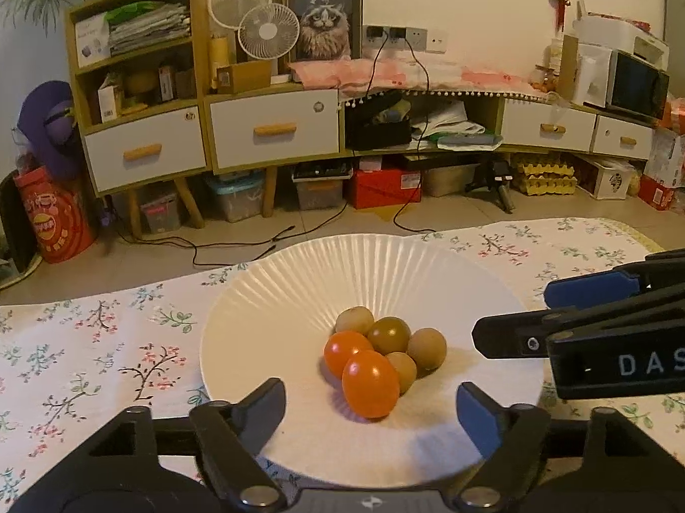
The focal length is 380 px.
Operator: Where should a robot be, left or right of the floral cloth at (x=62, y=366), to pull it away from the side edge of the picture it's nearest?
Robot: right
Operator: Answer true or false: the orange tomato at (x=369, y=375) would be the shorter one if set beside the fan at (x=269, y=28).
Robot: true
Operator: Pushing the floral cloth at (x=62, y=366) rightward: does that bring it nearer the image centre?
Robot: yes
